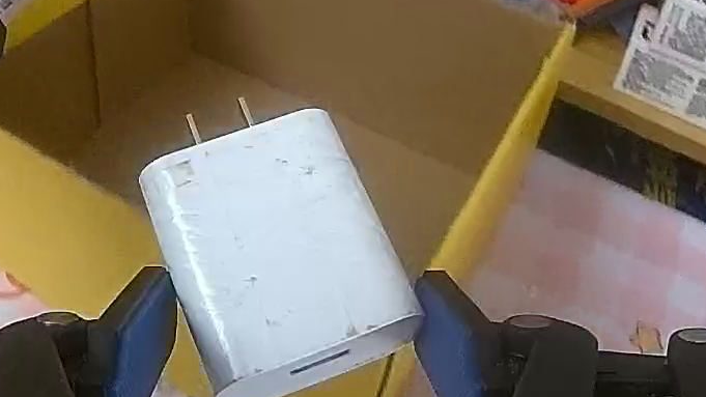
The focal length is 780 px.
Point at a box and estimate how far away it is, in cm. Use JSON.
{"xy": [202, 8], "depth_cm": 49.6}
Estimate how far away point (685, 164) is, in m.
0.557
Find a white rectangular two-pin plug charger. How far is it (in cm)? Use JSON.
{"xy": [294, 289], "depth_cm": 13.2}
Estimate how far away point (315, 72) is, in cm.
47.5
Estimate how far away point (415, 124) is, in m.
0.455
